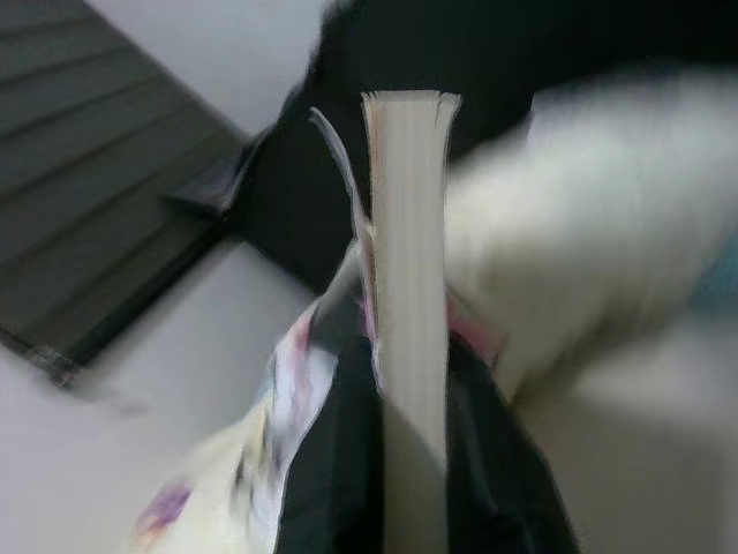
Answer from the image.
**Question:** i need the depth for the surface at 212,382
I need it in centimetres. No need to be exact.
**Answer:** Roughly 91 cm.

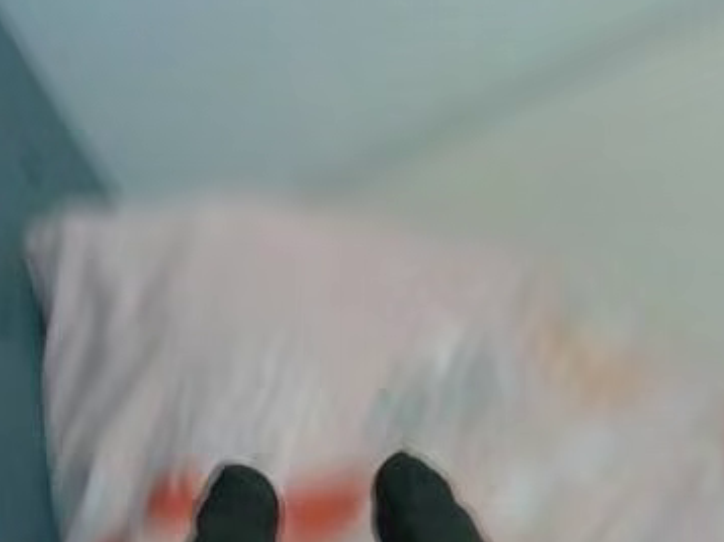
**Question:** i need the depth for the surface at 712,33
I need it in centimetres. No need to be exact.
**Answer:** Roughly 92 cm.

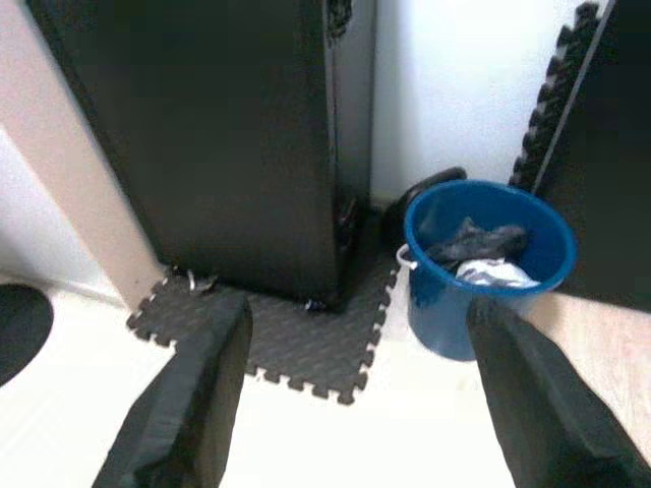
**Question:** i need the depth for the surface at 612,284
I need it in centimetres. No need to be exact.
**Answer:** Roughly 91 cm.

